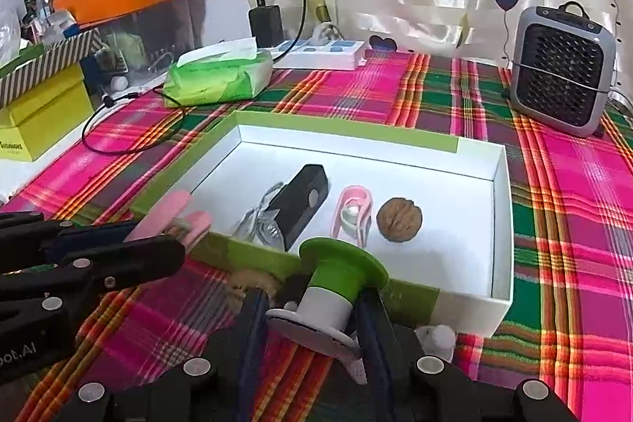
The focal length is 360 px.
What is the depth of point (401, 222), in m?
0.216
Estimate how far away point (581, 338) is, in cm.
15.4
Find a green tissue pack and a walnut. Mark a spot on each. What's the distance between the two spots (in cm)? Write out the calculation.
Green tissue pack: at (221, 77), depth ≈ 42.1 cm
Walnut: at (400, 219), depth ≈ 21.6 cm
Offset across the image ≈ 24.2 cm
Depth offset = 42.1 − 21.6 = 20.5 cm
Total distance = √(offset across the image² + depth offset²) = √(24.2² + 20.5²) = 31.7 cm
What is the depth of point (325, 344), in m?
0.107
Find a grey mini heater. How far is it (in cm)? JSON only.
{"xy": [565, 71], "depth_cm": 28.2}
